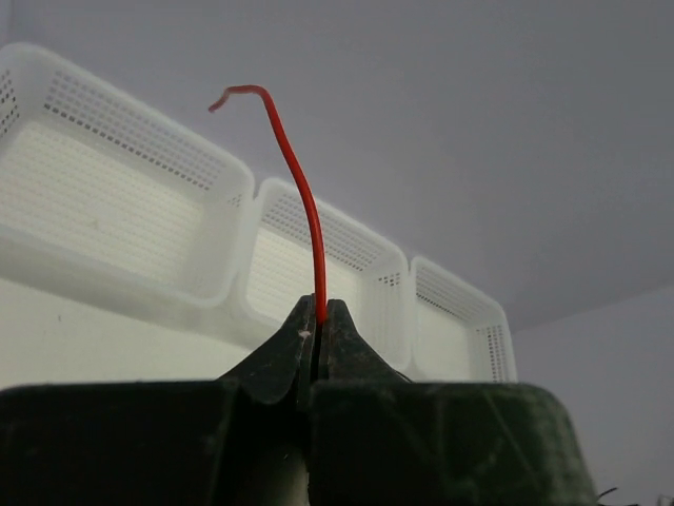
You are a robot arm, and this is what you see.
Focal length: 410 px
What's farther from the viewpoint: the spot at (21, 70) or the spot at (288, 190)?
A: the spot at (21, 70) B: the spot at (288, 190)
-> B
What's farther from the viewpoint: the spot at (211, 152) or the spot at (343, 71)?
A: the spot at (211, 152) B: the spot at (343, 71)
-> A
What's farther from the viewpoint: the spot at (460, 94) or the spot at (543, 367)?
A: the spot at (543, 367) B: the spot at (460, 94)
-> A
